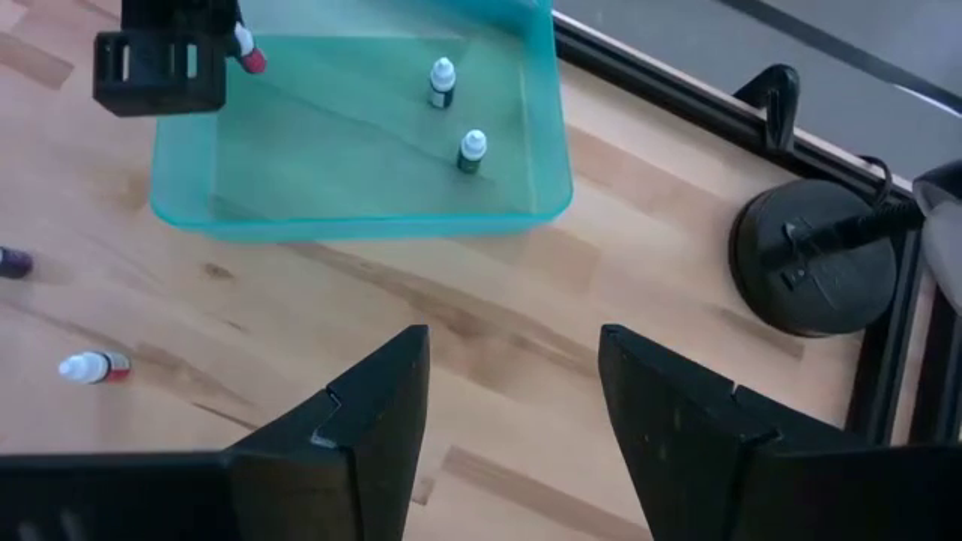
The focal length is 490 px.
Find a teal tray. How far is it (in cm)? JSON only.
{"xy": [316, 163], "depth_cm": 36.5}
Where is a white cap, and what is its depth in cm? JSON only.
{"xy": [84, 367], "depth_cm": 27.9}
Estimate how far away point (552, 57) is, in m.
0.336
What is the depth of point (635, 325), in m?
0.374
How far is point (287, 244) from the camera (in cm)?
35.1
